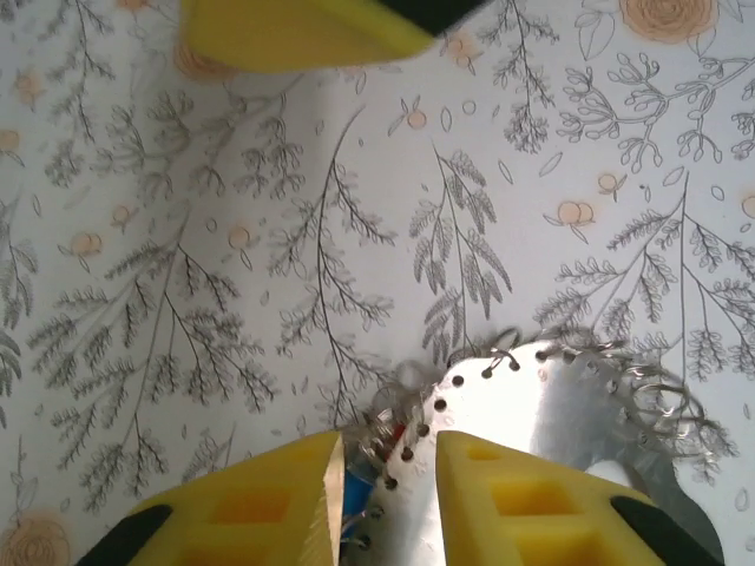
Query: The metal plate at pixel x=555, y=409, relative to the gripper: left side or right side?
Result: Right.
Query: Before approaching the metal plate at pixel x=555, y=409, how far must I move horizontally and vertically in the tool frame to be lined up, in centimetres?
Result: 6.0 cm right / 4.1 cm down.
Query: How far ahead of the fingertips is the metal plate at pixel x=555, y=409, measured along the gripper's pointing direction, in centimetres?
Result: 5.9 cm.
